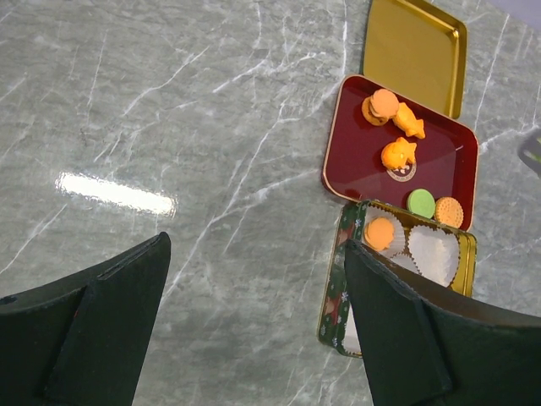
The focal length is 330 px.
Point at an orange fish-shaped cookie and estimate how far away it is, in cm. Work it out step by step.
Pixel: (399, 152)
Endpoints: (394, 142), (404, 166)
Size in the image = sqrt((404 - 394)**2 + (166 - 142)**2) = 26 px
Real size ~ 3.5 cm
Depth = focal length * real size / size in the image = 330 * 3.5 / 26 = 44.4 cm
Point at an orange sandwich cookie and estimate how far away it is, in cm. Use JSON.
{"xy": [450, 213], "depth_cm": 45.6}
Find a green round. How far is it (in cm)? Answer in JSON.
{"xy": [421, 203], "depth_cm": 44.5}
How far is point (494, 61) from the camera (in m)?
0.56
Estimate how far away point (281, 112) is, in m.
0.41
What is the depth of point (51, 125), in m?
0.32
